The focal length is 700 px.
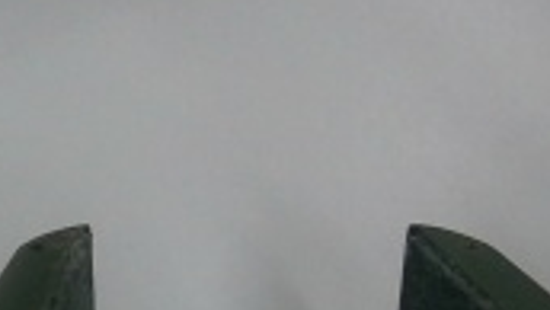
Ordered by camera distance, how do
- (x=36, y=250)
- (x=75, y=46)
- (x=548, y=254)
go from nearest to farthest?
(x=36, y=250) → (x=548, y=254) → (x=75, y=46)

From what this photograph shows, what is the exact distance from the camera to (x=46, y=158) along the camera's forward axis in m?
0.188

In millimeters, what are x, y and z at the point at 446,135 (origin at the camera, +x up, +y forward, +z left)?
(4, 174, -40)

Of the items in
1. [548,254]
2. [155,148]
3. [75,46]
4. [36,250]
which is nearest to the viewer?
[36,250]

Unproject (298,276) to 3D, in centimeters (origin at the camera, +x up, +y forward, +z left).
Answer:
(-2.8, 15.9, -0.5)

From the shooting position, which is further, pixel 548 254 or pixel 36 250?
pixel 548 254

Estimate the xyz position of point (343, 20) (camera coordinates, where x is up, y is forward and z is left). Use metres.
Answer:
(0.036, 0.197, -0.018)

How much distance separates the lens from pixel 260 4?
205mm

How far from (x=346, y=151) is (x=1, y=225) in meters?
0.092

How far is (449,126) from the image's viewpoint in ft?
0.574

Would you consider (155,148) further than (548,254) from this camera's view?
Yes

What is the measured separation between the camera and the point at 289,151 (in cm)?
17.8

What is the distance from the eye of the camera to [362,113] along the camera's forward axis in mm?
181

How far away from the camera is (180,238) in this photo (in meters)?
0.169

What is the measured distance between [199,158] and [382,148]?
0.046 metres

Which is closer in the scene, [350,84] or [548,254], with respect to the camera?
[548,254]

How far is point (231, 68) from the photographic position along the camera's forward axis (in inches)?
7.66

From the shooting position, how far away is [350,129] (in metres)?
0.178

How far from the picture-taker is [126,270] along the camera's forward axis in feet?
0.545

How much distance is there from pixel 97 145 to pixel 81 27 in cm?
4.5

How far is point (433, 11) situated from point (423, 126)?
0.036 meters

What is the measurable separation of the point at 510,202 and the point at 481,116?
0.024 metres
